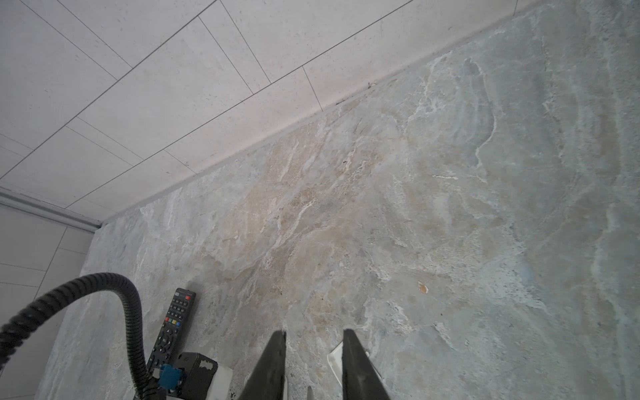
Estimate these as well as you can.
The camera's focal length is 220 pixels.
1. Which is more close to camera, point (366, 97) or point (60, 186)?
Point (366, 97)
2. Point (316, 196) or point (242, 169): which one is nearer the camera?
Point (316, 196)
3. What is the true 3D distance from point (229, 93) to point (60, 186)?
Around 49.5 centimetres
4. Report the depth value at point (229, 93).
Around 39.8 centimetres
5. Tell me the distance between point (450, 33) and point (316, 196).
Around 31.7 centimetres
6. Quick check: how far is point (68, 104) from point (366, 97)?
Around 50.7 centimetres
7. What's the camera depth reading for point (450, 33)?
Around 35.0 centimetres
